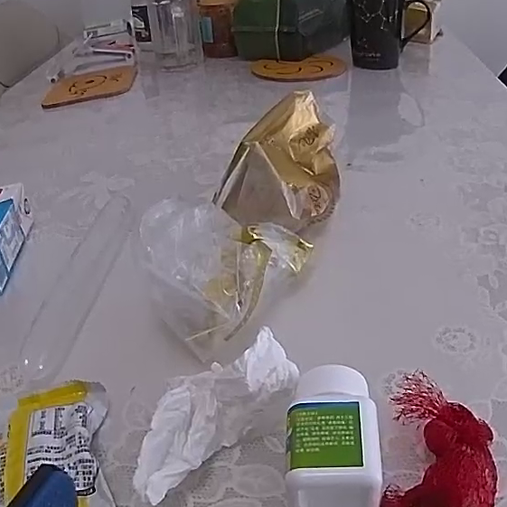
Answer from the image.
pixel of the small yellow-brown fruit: Can't see any small yellow-brown fruit
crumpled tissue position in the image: <216, 417>
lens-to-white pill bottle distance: 0.228 m
